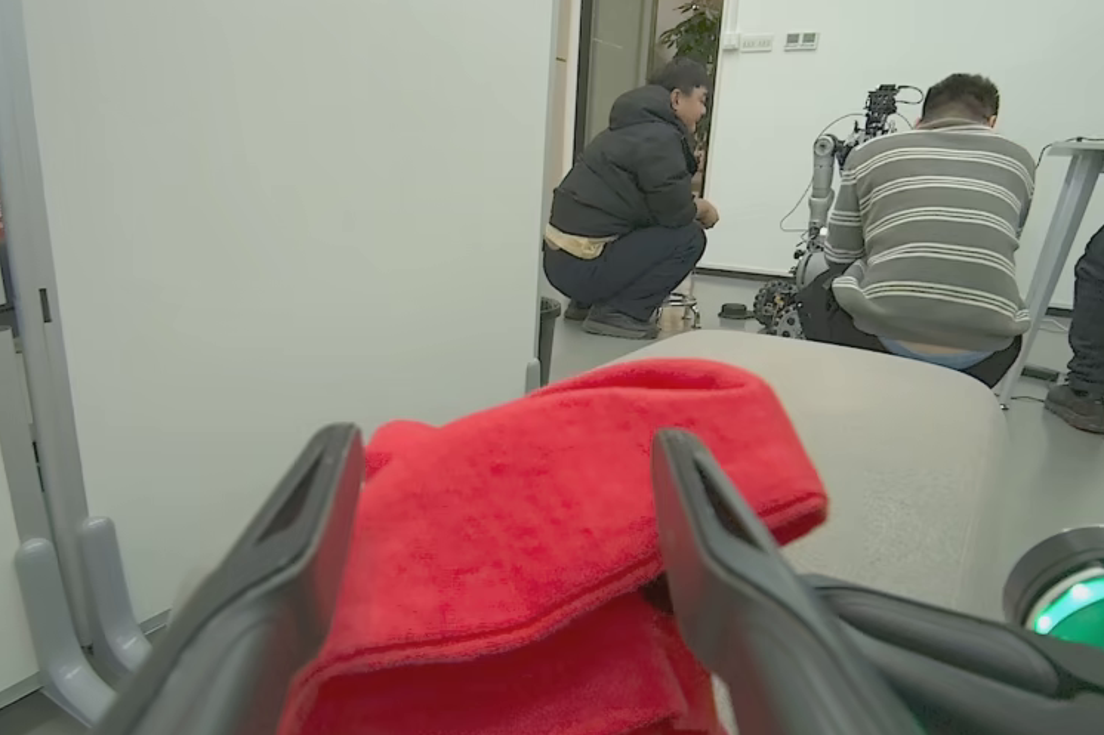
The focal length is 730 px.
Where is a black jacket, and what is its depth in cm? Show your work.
Position in the image: (625, 191)
Opposite edges: (577, 161), (696, 161)
Size in the image = 696 − 577 = 119 px
Real size ≈ 36.9 cm
Distance from the camera = focal length × real size / size in the image = 730 × 36.9 / 119 = 226.4 cm
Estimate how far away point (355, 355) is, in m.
1.096
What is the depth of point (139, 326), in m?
0.805
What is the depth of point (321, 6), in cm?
91.3
